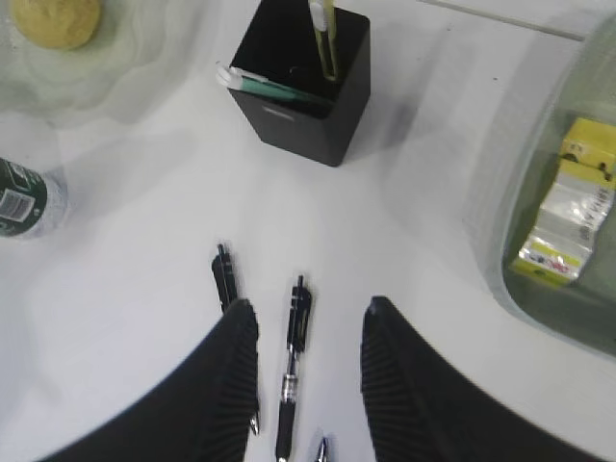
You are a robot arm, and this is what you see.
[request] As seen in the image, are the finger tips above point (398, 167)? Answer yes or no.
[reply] No.
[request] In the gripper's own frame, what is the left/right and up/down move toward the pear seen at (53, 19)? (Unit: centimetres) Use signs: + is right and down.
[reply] [-20.6, -5.5]
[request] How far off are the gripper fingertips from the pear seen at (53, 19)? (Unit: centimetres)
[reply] 40.2
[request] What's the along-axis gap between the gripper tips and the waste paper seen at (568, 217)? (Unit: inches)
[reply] 7.4
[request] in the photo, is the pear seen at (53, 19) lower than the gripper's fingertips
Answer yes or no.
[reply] No.
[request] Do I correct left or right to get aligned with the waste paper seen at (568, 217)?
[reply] right
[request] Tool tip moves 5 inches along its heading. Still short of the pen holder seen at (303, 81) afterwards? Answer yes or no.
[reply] Yes.
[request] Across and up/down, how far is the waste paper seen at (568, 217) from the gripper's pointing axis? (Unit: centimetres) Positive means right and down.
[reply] [18.2, 6.3]
